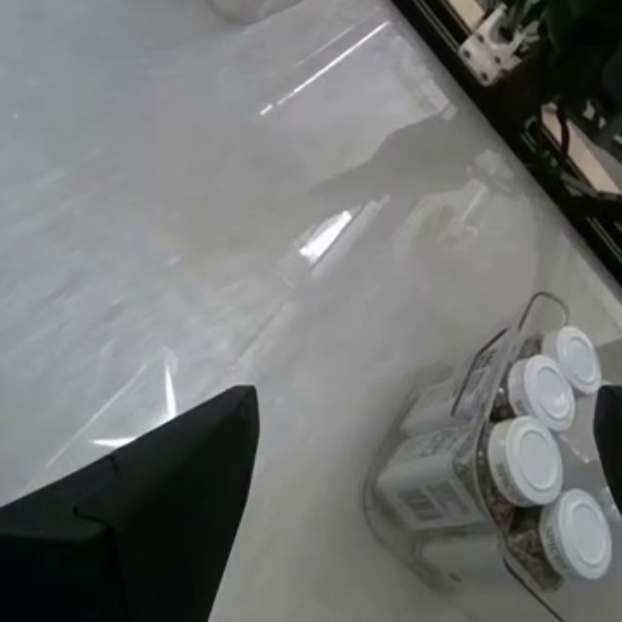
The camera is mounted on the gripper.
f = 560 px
Q1. Suppose the picture is rotated 270 degrees counterclockwise. Is the white-capped round jar at pixel <522, 451> then in the bottom or top half?
A1. bottom

Q2. Working up from the photo's lower edge, would the white-capped spice jar at pixel <569, 345> be met sooner than the white-capped round jar at pixel <522, 451>?
A2. no

Q3. With image rows numbered from the top starting at zero, is the row number of the white-capped spice jar at pixel <569, 345> larger than that of the white-capped round jar at pixel <522, 451>?
A3. no

